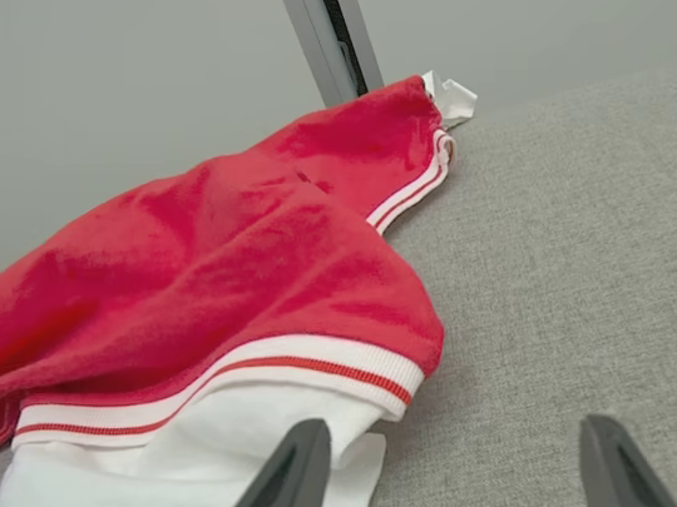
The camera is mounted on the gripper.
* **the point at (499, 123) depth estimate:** 14.2 inches
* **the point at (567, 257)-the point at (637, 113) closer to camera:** The point at (567, 257)
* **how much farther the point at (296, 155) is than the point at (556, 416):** 6.6 inches
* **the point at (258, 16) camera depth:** 24.7 inches
